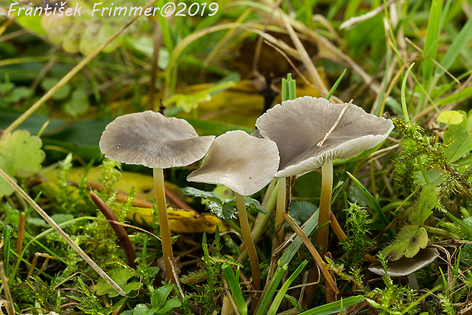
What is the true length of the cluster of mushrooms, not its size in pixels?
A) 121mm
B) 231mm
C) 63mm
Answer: C)
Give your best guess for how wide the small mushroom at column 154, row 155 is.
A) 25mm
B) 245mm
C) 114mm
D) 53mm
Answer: A)
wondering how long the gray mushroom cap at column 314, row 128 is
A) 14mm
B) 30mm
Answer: B)
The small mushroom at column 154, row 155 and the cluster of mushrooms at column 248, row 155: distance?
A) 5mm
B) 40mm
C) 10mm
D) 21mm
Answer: D)
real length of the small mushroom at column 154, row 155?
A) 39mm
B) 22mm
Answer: A)
